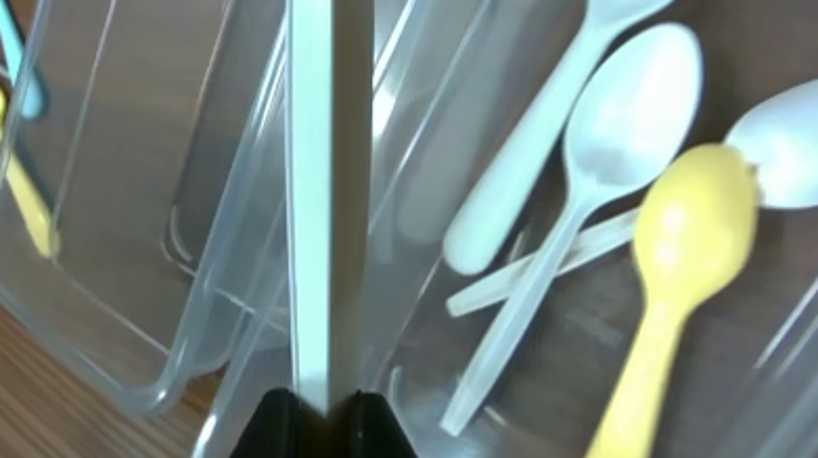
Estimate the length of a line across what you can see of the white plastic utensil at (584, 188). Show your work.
Actual size ≈ 15.0 cm
Edges: (464, 370), (689, 32)
Size in the image = √((689 − 464)² + (370 − 32)²) = 406 px
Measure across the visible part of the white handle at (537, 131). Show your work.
Actual size ≈ 10.6 cm
Edges: (455, 269), (600, 27)
Size in the image = √((600 − 455)² + (269 − 27)²) = 282 px
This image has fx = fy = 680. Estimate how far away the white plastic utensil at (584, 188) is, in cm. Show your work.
Depth = focal length × actual size / size in the image = 680 × 15.0 / 406 = 25.1 cm
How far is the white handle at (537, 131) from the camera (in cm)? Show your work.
Depth = focal length × actual size / size in the image = 680 × 10.6 / 282 = 25.6 cm
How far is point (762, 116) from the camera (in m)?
0.218
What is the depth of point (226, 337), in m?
0.344
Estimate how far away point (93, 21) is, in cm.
41.4
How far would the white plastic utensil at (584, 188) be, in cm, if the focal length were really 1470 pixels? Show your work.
Depth = focal length × actual size / size in the image = 1470 × 15.0 / 406 = 54.3 cm
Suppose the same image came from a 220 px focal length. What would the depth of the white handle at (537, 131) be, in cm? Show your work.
Depth = focal length × actual size / size in the image = 220 × 10.6 / 282 = 8.3 cm
